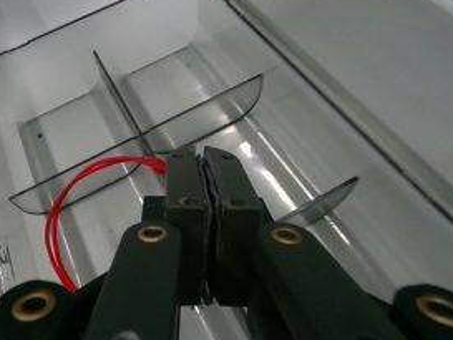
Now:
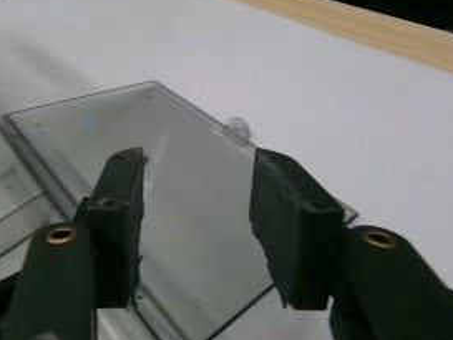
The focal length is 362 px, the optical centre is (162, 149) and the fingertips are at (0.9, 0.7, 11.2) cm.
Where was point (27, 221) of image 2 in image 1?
[223, 112]
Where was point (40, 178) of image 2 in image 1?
[275, 45]
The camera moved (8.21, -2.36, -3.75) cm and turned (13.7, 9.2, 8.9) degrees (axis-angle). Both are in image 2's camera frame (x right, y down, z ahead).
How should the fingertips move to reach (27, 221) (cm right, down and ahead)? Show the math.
Match in image 1: (223, 112)
Lens distortion: small
Without the rotation = (223, 112) rotated by (-13.7, -9.2, -8.9) degrees = (165, 194)
Shift in x = 165 - 27 = 138 px
Pixels from centre = 165 - 162 = 3 px
Depth = (focal length · move right - pixels from centre · move ahead) / shift = (362 · 8.21 - 3 · (-3.75)) / 138 = (2972.02 - (-11.25)) / 138 = 2983.27 / 138 = 21.6 cm
Right of the camera = (x - centre x) · depth / focal length = (27 - 162) · 21.6 / 362 = -8.1 cm
Down from the camera = (y - centre y) · depth / focal length = (221 - 149) · 21.6 / 362 = 4.3 cm
From the fingertips = (right, down, depth) - fingertips = (-8.1, 4.3, 21.6) - (0.9, 0.7, 11.2) = (-9.0, 3.6, 10.4) cm
Would the fingertips close on that exact spot? no
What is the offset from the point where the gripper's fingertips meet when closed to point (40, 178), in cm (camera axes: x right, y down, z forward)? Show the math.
Match in image 1: (275, 45)
Lens distortion: small
Without the rotation = (275, 45) rotated by (-13.7, -9.2, -8.9) degrees = (201, 125)
Shift in x = 201 - 40 = 161 px
Pixels from centre = 201 - 162 = 39 px
Depth = (focal length · move right - pixels from centre · move ahead) / shift = (362 · 8.21 - 39 · (-3.75)) / 161 = (2972.02 - (-146.25)) / 161 = 3118.27 / 161 = 19.4 cm
Right of the camera = (x - centre x) · depth / focal length = (40 - 162) · 19.4 / 362 = -6.5 cm
Down from the camera = (y - centre y) · depth / focal length = (178 - 149) · 19.4 / 362 = 1.6 cm
From the fingertips = (right, down, depth) - fingertips = (-6.5, 1.6, 19.4) - (0.9, 0.7, 11.2) = (-7.4, 0.9, 8.2) cm
Would the fingertips close on that exact spot? no
